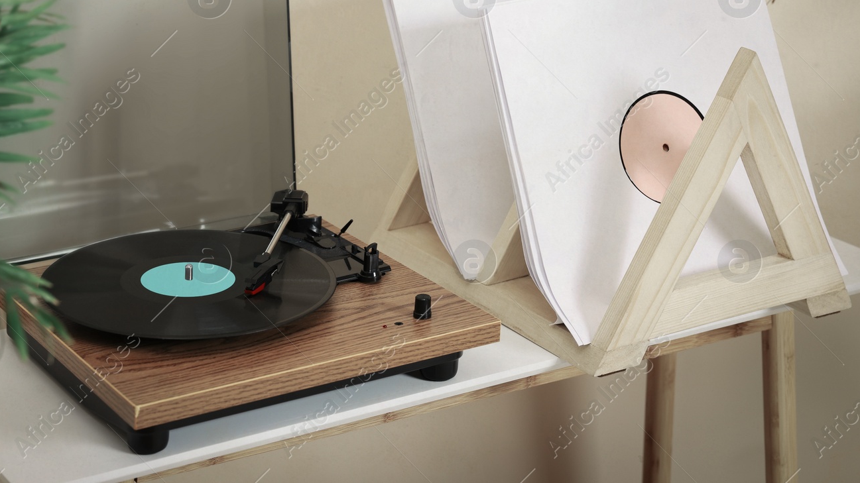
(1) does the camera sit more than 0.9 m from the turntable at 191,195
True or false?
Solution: true
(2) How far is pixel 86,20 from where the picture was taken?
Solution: 1.55 m
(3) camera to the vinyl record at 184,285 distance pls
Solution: 1.40 m
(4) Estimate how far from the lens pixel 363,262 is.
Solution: 1.50 m
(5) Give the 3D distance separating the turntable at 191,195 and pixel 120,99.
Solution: 0.15 m
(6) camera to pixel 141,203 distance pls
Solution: 1.62 m
